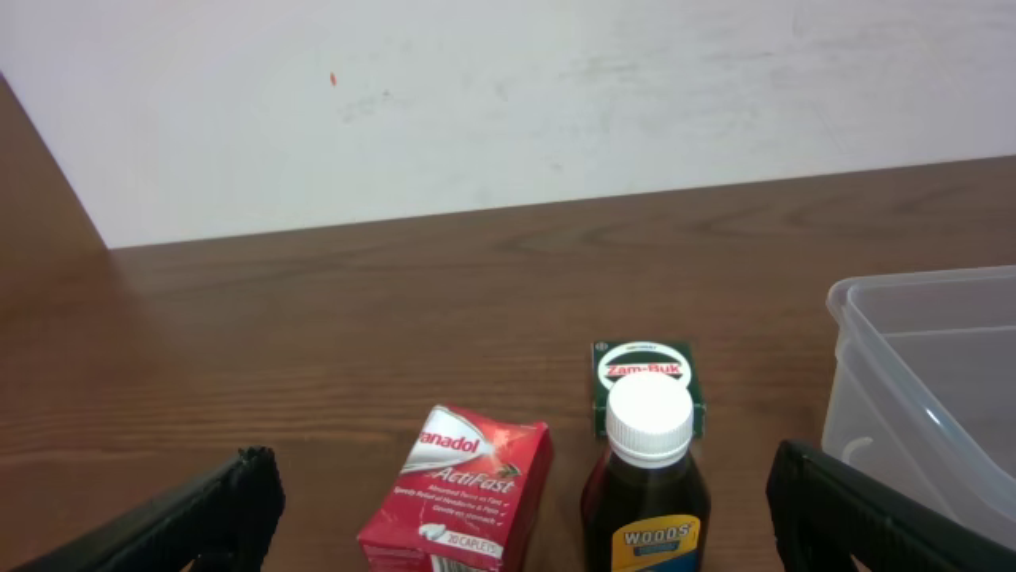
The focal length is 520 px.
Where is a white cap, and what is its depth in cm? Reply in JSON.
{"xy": [651, 418], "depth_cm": 17.6}
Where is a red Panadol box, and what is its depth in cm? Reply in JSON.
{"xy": [453, 521], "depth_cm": 23.5}
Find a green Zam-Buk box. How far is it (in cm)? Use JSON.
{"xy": [623, 358], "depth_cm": 32.9}
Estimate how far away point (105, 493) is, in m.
0.321
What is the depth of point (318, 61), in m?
0.534
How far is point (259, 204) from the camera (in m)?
0.622
